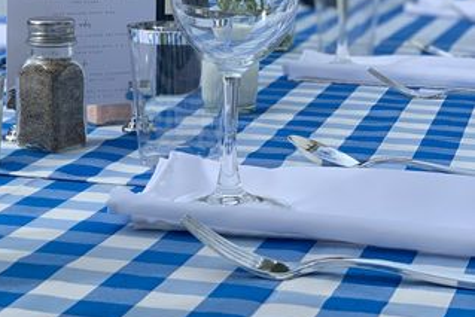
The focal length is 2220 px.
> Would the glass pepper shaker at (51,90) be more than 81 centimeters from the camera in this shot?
Yes.
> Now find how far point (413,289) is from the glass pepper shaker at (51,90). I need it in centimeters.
About 40.0 centimeters.
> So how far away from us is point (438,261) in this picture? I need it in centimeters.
About 138.7 centimeters.
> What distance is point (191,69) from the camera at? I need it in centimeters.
About 158.0 centimeters.
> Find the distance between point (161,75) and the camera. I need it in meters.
About 1.590 meters.
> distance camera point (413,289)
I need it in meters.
About 1.340 meters.
